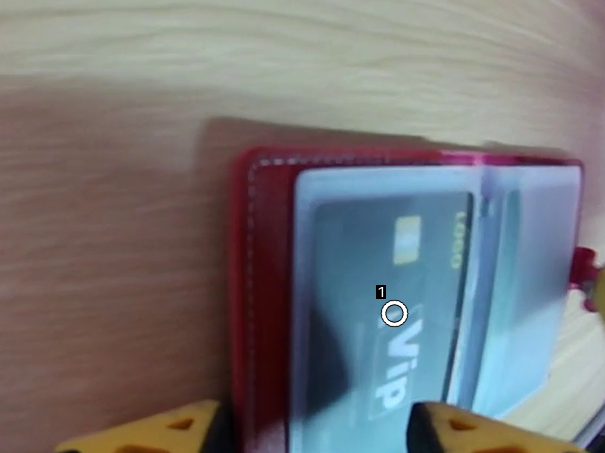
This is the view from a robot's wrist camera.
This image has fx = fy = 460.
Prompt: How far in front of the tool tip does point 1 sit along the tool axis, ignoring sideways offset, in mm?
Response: 23

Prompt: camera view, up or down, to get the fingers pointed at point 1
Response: up

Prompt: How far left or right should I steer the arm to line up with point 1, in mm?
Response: right: 17

